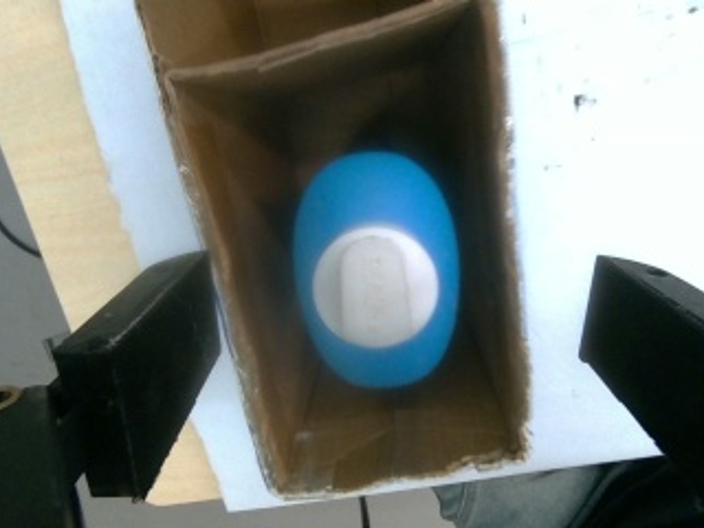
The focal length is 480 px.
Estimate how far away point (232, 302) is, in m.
0.162
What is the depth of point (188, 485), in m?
0.384
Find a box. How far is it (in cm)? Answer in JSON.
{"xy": [249, 115], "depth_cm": 21.7}
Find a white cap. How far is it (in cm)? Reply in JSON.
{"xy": [377, 280], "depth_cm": 12.0}
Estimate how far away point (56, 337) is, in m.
1.137
